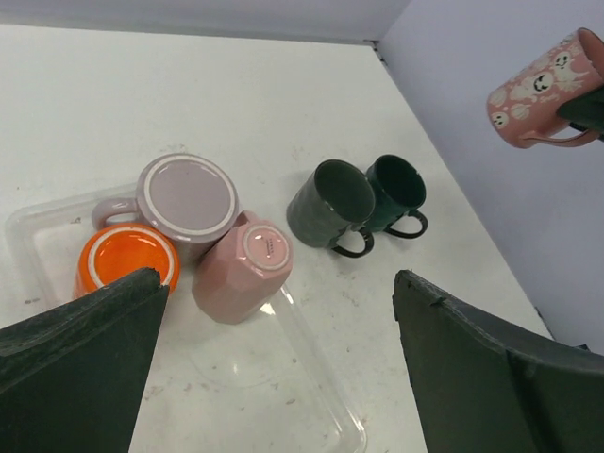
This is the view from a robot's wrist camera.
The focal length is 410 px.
Prompt: With a barrier placed midway between the dark grey mug seen at x=329, y=208 and the orange mug seen at x=126, y=247, which side of it in the image, left or right, would the arm reach to grab the orange mug seen at x=126, y=247?
A) right B) left
Response: B

Prompt: A pointer held at the dark grey mug seen at x=329, y=208 should indicate the orange mug seen at x=126, y=247. Which way in the image does it aim horizontally, right or left?
A) left B) right
Response: A

